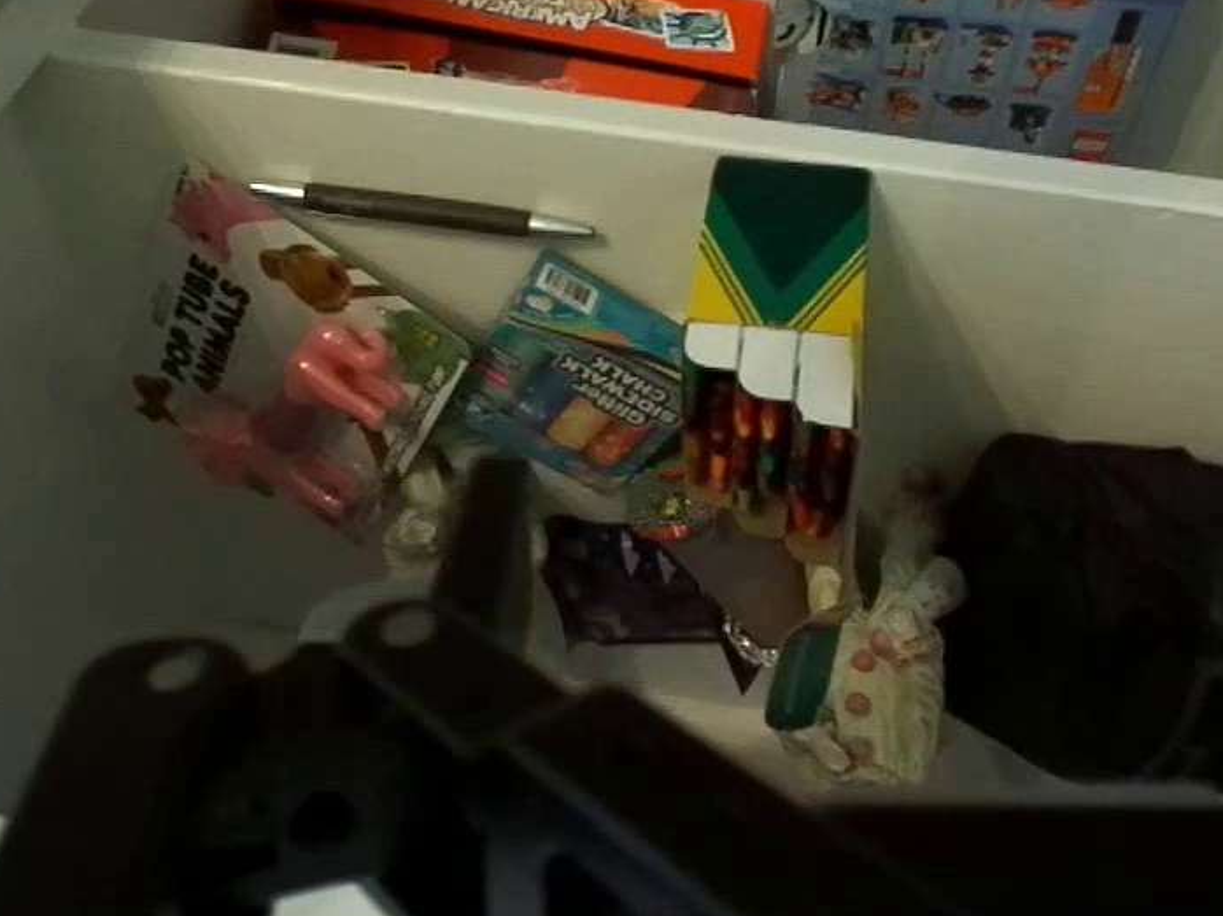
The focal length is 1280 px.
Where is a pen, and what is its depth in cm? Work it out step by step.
Pixel: (398, 207)
Endpoints: (250, 190), (595, 231)
Apparent size = √((595 - 250)² + (231 - 190)²) = 347 px
True size ≈ 13.8 cm
Distance from the camera = focal length × true size / apparent size = 1280 × 13.8 / 347 = 50.9 cm
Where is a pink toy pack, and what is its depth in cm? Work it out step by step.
Pixel: (296, 370)
Endpoints: (155, 284), (411, 458)
Apparent size = √((411 - 155)² + (458 - 284)²) = 310 px
True size ≈ 13.4 cm
Distance from the camera = focal length × true size / apparent size = 1280 × 13.4 / 310 = 55.3 cm
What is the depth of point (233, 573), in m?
0.745
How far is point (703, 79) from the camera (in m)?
0.702
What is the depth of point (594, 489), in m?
0.587
